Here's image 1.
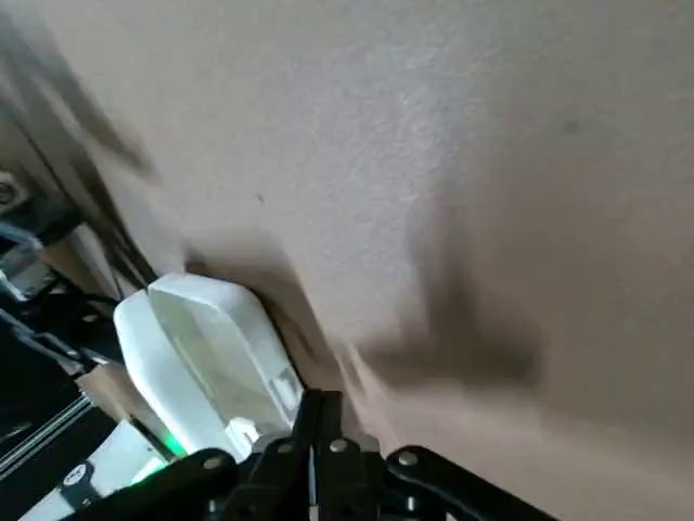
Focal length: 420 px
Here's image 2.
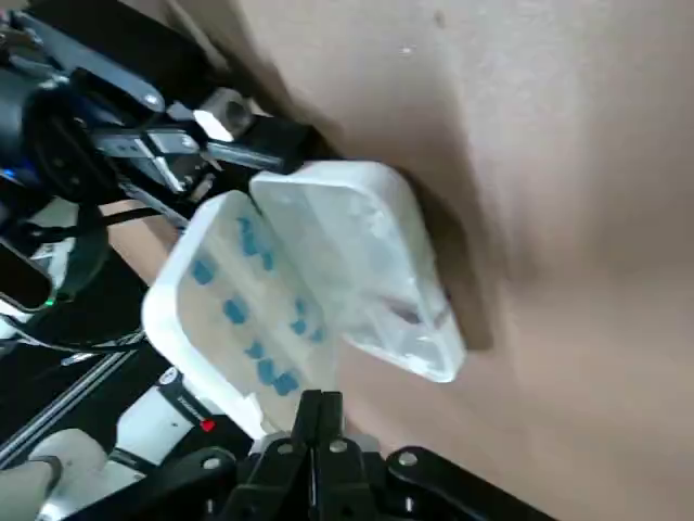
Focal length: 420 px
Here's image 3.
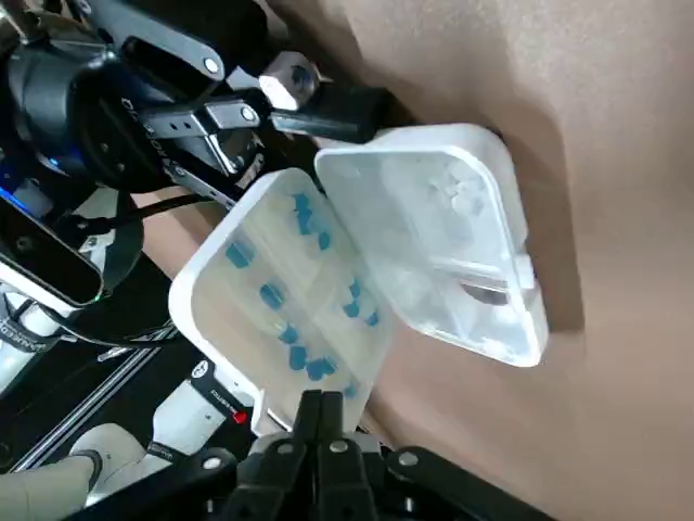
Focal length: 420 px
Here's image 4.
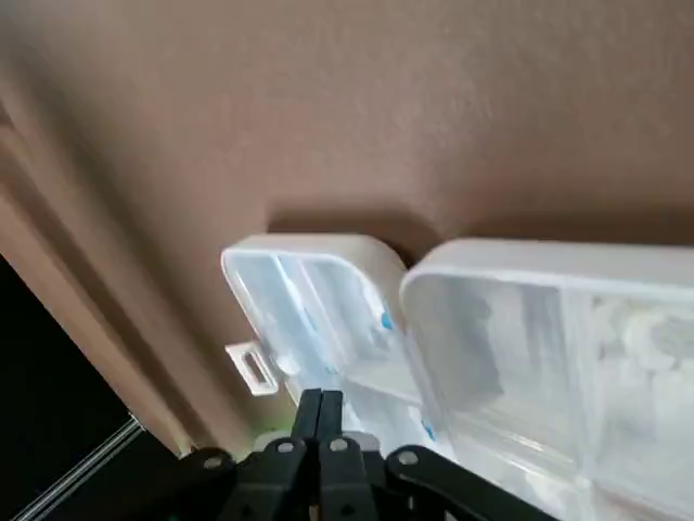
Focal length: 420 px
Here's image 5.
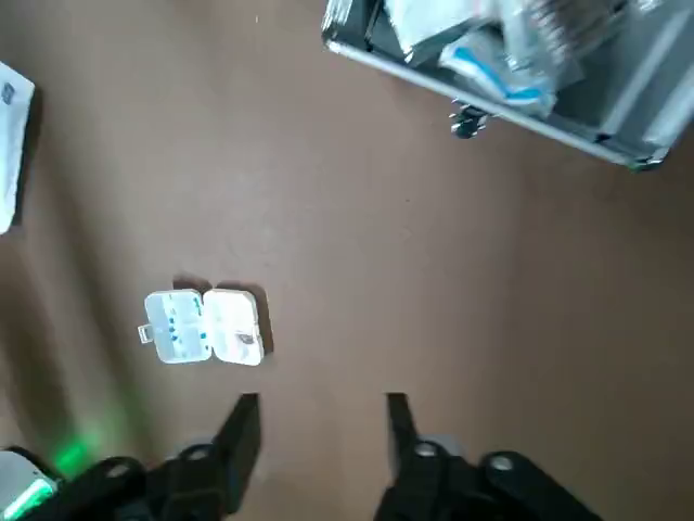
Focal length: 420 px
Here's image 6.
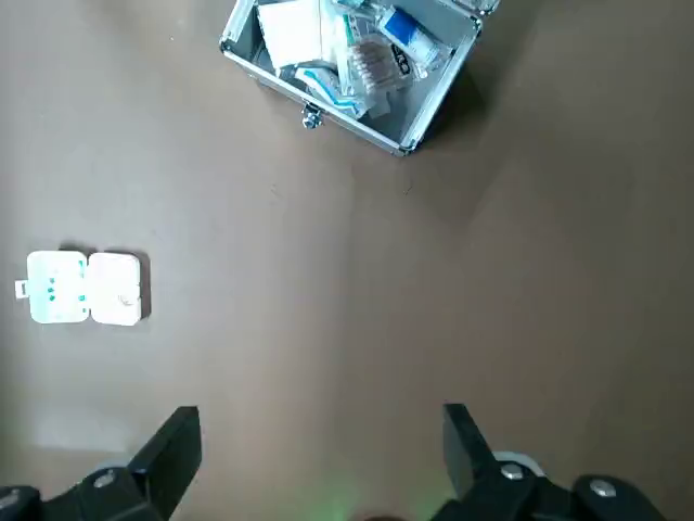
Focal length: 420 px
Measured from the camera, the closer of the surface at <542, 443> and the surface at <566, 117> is the surface at <566, 117>.
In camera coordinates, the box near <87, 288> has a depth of 636 millimetres.
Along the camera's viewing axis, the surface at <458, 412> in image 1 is 138 millimetres out.
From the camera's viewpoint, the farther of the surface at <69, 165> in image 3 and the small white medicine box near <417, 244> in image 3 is the surface at <69, 165> in image 3.
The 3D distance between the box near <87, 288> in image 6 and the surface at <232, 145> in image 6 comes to 315 millimetres.
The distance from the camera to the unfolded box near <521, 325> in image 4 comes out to 93 millimetres.
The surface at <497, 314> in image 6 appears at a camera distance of 625 millimetres.
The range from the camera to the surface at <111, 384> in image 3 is 1246 millimetres.
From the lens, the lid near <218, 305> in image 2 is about 156 millimetres away.
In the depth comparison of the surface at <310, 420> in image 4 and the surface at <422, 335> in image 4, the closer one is the surface at <422, 335> in image 4.
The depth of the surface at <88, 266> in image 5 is 629 millimetres.
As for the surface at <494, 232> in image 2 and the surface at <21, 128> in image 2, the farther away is the surface at <21, 128> in image 2.
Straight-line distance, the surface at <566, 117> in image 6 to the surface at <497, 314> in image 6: 290 millimetres.
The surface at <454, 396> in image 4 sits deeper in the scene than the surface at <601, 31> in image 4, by 53 millimetres.
